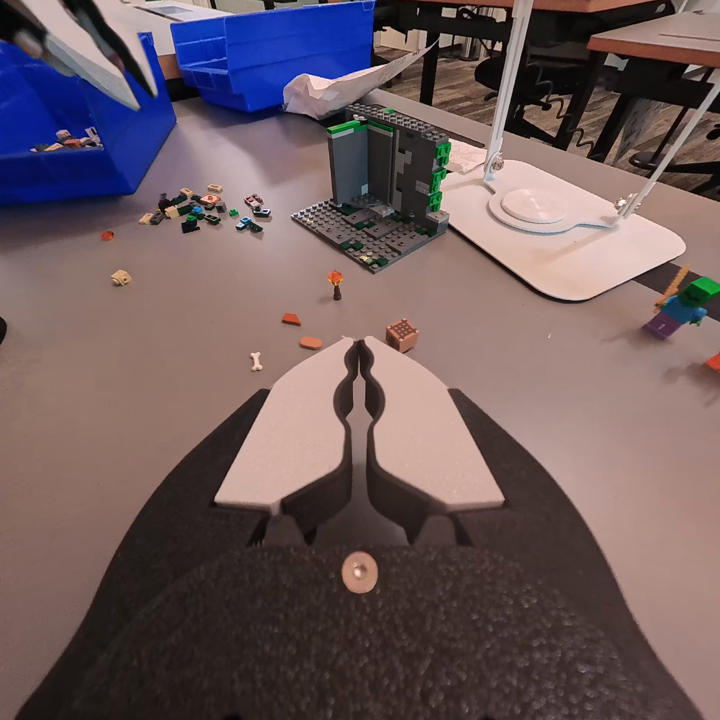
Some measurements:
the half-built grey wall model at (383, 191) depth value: 0.307 metres
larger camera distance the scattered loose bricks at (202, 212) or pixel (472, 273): The scattered loose bricks at (202, 212)
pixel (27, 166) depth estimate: 0.309 metres
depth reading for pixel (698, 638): 0.119 metres
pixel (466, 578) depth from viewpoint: 0.049 metres
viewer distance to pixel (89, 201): 0.353 metres
